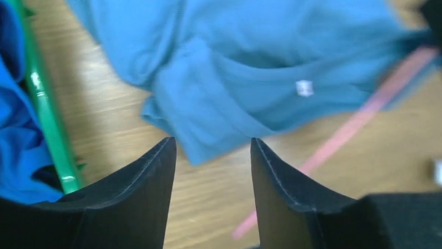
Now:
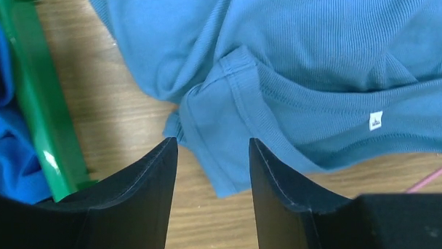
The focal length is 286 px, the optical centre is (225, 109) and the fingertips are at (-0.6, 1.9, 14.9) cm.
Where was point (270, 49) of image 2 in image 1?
[216, 39]
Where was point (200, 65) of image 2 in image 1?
[166, 53]
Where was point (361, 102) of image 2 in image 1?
[290, 73]
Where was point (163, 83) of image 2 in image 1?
[139, 69]
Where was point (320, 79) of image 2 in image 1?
[256, 59]
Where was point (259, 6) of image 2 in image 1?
[206, 7]
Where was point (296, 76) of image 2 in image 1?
[239, 58]
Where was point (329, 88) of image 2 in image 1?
[265, 66]
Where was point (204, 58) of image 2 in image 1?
[169, 48]
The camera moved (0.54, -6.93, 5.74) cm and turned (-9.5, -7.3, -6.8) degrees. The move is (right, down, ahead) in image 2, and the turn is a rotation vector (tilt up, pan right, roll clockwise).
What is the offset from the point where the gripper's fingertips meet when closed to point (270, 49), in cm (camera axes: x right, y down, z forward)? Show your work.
In image 1: (216, 39)
Lens distortion: small
Without the rotation = (216, 39) rotated by (9.5, 7.3, 6.8) degrees = (265, -13)
Disparity in y = -13 - 49 = -62 px
Pixels from centre = -13 - 109 = -122 px
Depth = (focal length · move down - pixels from centre · move ahead) / disparity = (286 · (-6.93) - (-122) · 5.74) / (-62) = (-1981.98 - (-700.28)) / (-62) = -1281.7 / (-62) = 20.7 cm
Right of the camera = (x - centre x) · depth / focal length = (270 - 225) · 20.7 / 286 = 3.3 cm
Down from the camera = (y - centre y) · depth / focal length = (49 - 109) · 20.7 / 286 = -4.3 cm
Offset = (right, down, depth) - fingertips = (3.3, -4.3, 20.7) - (-0.6, 1.9, 14.9) = (3.9, -6.2, 5.8) cm
Between the fingers? no
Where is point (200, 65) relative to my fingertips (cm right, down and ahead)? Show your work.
In image 1: (166, 53)
Lens distortion: small
Without the rotation = (166, 53) rotated by (9.5, 7.3, 6.8) degrees = (211, -2)
Disparity in y = -2 - 65 = -67 px
Pixels from centre = -2 - 109 = -111 px
Depth = (focal length · move down - pixels from centre · move ahead) / disparity = (286 · (-6.93) - (-111) · 5.74) / (-67) = (-1981.98 - (-637.14)) / (-67) = -1344.84 / (-67) = 20.1 cm
Right of the camera = (x - centre x) · depth / focal length = (200 - 225) · 20.1 / 286 = -1.8 cm
Down from the camera = (y - centre y) · depth / focal length = (65 - 109) · 20.1 / 286 = -3.1 cm
Offset = (right, down, depth) - fingertips = (-1.8, -3.1, 20.1) - (-0.6, 1.9, 14.9) = (-1.2, -5.0, 5.2) cm
Between the fingers? no
